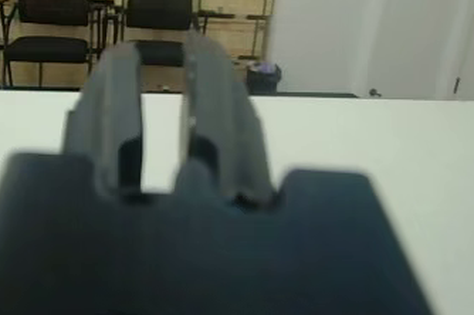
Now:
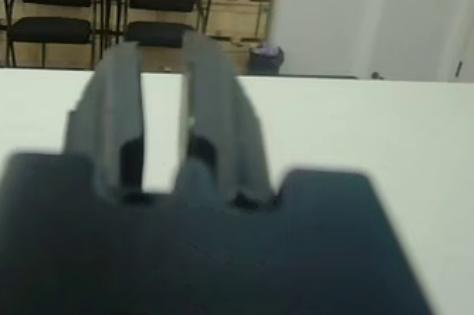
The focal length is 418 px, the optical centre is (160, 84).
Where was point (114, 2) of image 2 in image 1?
[111, 21]
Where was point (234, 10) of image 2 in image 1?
[231, 28]
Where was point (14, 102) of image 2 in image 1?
[4, 125]
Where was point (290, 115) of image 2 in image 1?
[285, 136]
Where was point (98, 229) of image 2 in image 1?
on the gripper
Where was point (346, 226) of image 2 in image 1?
on the gripper
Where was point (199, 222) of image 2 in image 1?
on the gripper
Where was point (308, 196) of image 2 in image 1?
on the gripper
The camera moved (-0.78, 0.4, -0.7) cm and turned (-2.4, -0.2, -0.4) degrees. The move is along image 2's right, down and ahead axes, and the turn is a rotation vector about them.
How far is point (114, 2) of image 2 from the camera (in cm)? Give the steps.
Match in image 1: (111, 21)
Lens distortion: small
Without the rotation = (111, 21) rotated by (2.4, 0.2, 0.4) degrees = (113, 3)
Parallax in x = 113 - 114 = -1 px, too small to triangulate
Estimated depth ≈ 276.8 cm
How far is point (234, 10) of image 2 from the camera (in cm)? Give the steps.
Match in image 1: (231, 28)
Lens distortion: small
Without the rotation = (231, 28) rotated by (2.4, 0.2, 0.4) degrees = (233, 11)
Parallax in x = 233 - 234 = -1 px, too small to triangulate
Estimated depth ≈ 305.9 cm
